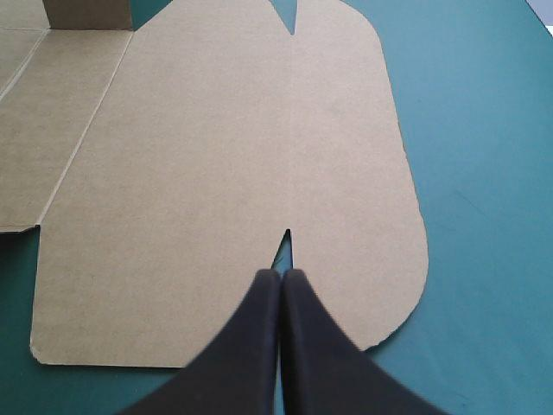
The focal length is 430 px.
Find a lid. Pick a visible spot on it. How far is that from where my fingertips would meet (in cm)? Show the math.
Where the fingertips would meet: pixel (280, 299), depth ≈ 12.2 cm
Lid: pixel (242, 138), depth ≈ 37.7 cm
Ahead = object depth − fingertip depth = 37.7 − 12.2 = 25.5 cm
Right of the fingertips ≈ -3.1 cm
Down from the fingertips ≈ -7.5 cm
Straight-line distance = √(ahead² + right² + down²) = √(25.5² + (-3.1)² + (-7.5)²) = 26.8 cm
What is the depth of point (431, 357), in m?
0.258
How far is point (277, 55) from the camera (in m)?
0.464
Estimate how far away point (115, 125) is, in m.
0.381
